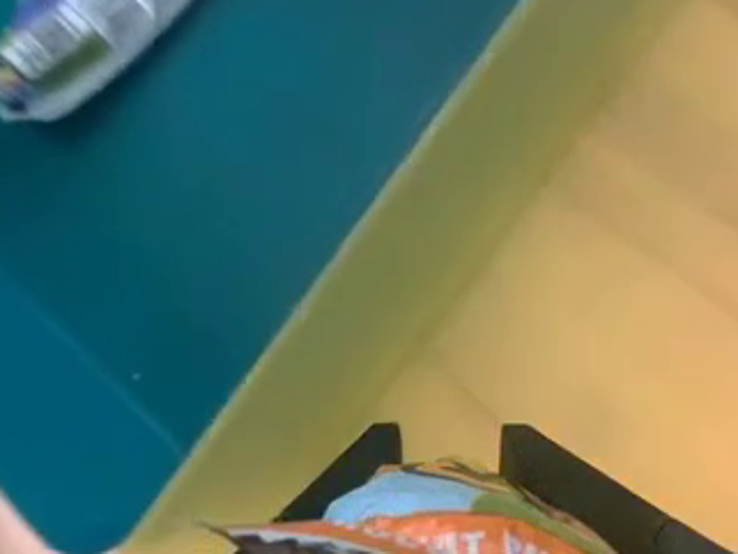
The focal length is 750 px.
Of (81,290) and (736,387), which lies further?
(81,290)

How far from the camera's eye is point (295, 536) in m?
0.069

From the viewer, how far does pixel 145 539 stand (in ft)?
0.517

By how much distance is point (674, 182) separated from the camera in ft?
0.637

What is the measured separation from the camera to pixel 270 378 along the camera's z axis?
6.18 inches

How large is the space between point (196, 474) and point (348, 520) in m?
0.094

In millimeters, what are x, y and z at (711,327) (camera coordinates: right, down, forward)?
(85, 13, 184)

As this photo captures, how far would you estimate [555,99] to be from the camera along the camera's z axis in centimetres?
18.3

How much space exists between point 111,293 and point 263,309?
5.8cm

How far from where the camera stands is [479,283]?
8.17 inches

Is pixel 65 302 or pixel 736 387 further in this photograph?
pixel 65 302

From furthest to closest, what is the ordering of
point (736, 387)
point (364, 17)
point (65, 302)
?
point (65, 302), point (364, 17), point (736, 387)

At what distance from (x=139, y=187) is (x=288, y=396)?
0.119 m

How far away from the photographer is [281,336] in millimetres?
151

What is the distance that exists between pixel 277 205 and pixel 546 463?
159mm

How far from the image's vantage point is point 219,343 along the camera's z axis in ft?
0.759

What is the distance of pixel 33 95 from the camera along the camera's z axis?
0.814ft

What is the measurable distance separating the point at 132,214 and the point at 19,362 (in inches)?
2.37

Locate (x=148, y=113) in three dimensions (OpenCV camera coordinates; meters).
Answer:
(-0.075, -0.055, 0.257)

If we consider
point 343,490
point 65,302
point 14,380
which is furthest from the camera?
point 65,302

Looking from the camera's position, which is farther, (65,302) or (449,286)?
(65,302)

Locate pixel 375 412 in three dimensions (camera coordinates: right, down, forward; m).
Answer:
(0.002, 0.039, 0.210)

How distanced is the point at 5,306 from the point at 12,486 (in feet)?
0.306
